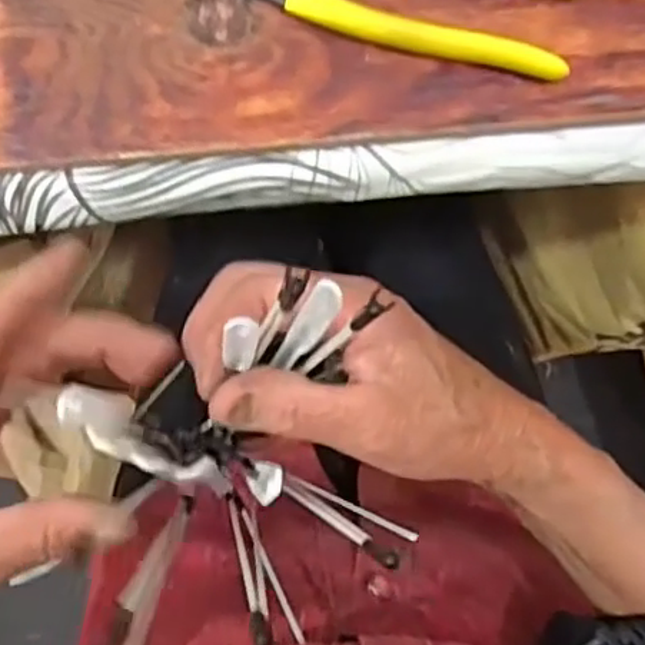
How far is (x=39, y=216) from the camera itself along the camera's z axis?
0.36 m

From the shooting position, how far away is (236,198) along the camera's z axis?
36.0cm

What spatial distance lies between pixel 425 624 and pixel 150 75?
27.0 cm

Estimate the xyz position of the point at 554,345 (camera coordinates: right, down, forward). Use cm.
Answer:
(19.3, 1.8, 69.5)

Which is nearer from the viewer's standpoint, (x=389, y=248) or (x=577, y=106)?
(x=577, y=106)

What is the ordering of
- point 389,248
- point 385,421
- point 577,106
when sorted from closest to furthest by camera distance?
point 385,421 → point 577,106 → point 389,248

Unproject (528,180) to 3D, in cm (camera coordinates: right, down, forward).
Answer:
(9.1, -6.3, 36.4)

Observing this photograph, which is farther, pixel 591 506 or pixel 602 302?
pixel 602 302

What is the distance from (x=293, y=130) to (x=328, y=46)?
39 mm

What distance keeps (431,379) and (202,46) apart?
0.17m

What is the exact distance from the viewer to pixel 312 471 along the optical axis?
515 millimetres

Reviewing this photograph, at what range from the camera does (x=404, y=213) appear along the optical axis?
586 mm

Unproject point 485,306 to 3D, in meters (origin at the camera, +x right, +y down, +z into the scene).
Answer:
(0.114, -0.012, 0.579)

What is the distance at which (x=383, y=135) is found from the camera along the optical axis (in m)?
0.34

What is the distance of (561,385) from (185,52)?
0.89 meters

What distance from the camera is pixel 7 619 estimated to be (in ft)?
3.54

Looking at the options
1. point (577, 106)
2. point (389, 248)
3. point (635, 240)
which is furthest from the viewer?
point (389, 248)

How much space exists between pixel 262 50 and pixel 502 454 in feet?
0.63

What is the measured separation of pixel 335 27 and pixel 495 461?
18.7 cm

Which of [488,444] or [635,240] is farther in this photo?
[635,240]

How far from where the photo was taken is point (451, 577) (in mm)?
407

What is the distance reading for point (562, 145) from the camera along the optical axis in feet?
1.15

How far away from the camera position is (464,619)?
1.251ft
